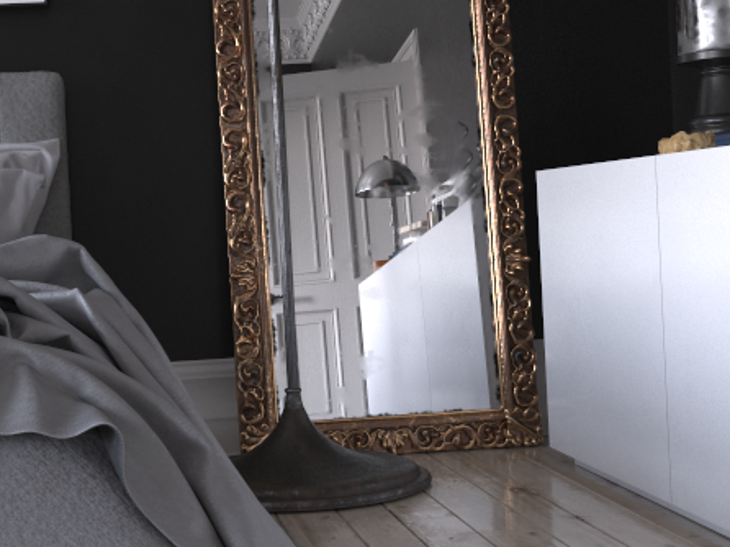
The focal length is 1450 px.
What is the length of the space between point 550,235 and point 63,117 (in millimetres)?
1575

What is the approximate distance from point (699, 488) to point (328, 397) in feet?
5.11

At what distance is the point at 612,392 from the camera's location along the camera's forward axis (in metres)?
3.94

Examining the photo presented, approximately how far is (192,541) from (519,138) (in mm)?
3163

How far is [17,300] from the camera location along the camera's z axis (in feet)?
7.46

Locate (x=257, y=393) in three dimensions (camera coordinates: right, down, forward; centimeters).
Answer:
(-35, 39, 467)

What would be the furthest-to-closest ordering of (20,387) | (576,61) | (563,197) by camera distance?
(576,61), (563,197), (20,387)

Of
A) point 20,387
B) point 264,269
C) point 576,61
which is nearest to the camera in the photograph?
point 20,387

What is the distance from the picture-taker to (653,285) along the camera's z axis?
3622 mm

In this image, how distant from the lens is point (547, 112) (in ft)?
16.5

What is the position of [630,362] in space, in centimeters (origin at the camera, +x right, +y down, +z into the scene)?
(67, 23, 380)

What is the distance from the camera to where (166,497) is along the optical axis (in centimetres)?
210

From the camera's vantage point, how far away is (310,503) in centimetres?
385

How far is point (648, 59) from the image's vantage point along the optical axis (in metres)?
5.09

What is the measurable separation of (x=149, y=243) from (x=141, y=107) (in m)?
0.45

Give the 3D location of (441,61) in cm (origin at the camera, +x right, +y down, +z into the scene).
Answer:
(25, -70, 485)

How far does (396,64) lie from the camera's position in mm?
4817

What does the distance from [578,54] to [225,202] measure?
1.33 m

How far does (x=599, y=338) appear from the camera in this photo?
401cm

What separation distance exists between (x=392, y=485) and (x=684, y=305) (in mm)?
1000

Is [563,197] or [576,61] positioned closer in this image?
[563,197]

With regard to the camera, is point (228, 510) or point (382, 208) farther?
point (382, 208)

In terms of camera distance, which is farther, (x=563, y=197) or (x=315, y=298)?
(x=315, y=298)
